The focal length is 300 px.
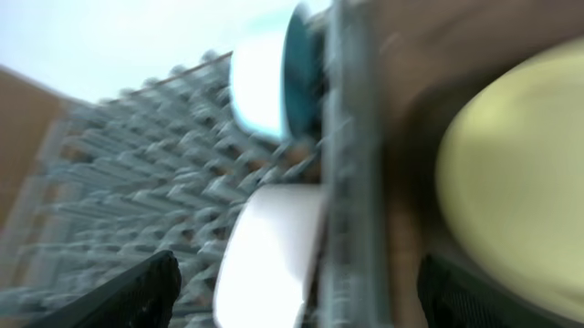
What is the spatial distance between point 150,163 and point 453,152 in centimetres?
39.5

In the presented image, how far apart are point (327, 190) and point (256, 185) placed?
0.151 m

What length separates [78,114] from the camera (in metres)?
0.494

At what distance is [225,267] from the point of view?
166mm

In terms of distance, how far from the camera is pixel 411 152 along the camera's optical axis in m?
0.267

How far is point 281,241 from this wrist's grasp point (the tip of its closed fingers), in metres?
0.068

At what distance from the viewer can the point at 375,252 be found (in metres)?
0.243

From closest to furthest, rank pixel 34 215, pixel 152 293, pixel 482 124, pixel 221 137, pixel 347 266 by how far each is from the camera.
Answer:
pixel 152 293, pixel 347 266, pixel 482 124, pixel 221 137, pixel 34 215

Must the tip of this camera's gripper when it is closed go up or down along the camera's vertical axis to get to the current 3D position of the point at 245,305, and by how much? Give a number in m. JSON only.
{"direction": "down", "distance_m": 0.043}

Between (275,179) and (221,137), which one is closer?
(275,179)

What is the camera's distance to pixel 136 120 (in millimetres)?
489

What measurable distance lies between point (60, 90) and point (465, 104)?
73.3cm

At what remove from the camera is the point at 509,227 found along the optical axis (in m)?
0.212

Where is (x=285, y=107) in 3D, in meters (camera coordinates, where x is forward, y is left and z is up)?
(0.232, 0.007, 0.045)

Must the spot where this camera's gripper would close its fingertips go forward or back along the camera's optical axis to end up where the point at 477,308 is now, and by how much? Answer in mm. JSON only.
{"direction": "back", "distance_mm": 30}

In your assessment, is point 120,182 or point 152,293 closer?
point 152,293

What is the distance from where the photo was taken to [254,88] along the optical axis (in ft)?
0.757

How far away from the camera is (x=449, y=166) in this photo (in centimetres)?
24.7

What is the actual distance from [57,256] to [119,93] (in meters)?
0.330

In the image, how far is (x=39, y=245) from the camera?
0.430 m

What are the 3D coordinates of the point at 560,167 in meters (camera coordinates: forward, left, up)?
(0.210, -0.191, -0.002)

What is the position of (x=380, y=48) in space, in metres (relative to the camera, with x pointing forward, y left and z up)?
(0.330, -0.097, 0.129)

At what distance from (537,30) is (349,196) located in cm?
22.2

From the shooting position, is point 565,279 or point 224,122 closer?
point 565,279

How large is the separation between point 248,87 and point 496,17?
244 millimetres

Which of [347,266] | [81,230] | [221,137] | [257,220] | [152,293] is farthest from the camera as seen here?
[81,230]

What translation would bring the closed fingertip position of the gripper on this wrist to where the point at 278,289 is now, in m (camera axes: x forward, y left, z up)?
(0.057, 0.007, -0.031)
